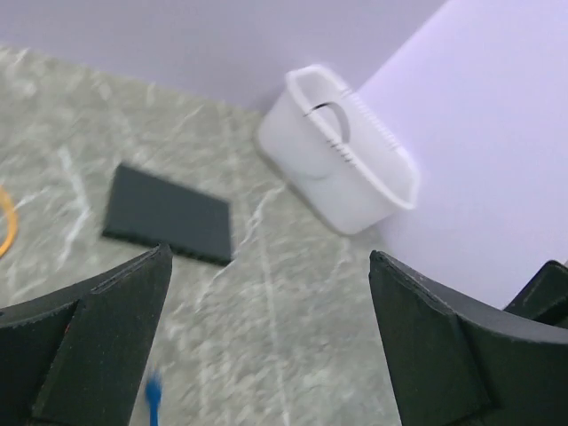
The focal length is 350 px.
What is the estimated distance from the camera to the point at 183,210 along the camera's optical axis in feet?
1.46

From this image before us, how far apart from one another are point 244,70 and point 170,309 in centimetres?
48.1

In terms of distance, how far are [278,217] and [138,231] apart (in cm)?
26.8

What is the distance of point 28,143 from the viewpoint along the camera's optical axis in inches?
15.20

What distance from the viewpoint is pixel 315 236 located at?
2.123 ft

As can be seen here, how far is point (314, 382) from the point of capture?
45.6 cm

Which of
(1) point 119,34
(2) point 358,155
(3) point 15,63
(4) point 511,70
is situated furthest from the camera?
(2) point 358,155

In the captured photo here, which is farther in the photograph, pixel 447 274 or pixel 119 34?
pixel 447 274

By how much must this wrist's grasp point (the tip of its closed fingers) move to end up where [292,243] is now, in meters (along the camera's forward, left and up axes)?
(0.442, -0.022, -0.030)

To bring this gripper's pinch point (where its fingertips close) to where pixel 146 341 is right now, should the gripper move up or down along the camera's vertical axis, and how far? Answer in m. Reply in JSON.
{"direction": "down", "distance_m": 0.028}

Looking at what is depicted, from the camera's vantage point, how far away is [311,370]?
0.46 metres

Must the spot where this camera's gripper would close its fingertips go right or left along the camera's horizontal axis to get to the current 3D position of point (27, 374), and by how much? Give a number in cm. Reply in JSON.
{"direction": "left", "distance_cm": 4.4}

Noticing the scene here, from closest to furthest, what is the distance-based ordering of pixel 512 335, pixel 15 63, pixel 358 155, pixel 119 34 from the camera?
pixel 512 335 → pixel 15 63 → pixel 119 34 → pixel 358 155

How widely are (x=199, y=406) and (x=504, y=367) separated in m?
0.35

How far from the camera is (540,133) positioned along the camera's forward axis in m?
0.65

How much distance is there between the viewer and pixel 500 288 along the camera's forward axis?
70.0 cm

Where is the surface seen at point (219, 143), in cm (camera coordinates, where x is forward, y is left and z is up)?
(61.8, 11.2, 12.8)

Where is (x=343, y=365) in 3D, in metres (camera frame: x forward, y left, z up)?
(0.506, -0.089, -0.220)

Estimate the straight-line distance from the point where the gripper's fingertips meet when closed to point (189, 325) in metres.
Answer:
0.28

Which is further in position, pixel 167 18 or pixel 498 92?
pixel 498 92

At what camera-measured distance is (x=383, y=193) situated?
1.935ft

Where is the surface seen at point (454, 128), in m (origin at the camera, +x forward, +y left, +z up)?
(0.748, -0.373, 0.189)

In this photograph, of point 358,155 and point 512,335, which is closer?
point 512,335

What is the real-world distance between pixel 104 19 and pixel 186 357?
46.2 cm

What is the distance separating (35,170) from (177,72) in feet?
1.04

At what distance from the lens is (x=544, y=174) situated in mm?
649

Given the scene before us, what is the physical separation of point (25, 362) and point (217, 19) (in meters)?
0.60
